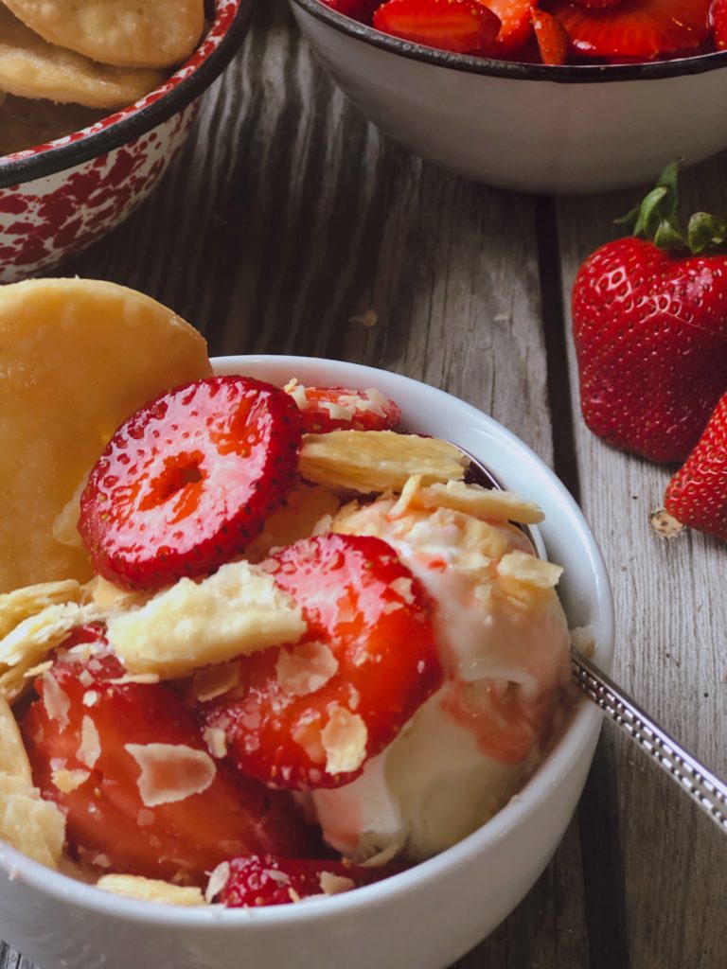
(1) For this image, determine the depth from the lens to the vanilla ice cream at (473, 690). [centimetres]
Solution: Around 22.3 cm.
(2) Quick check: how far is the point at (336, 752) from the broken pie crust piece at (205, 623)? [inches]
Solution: Close to 0.9 in.
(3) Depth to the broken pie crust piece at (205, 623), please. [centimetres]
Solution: Somewhere near 21.9 cm.
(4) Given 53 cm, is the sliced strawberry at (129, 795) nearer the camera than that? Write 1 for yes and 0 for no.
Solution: 1
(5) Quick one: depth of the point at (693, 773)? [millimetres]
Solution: It's roughly 218 mm from the lens.
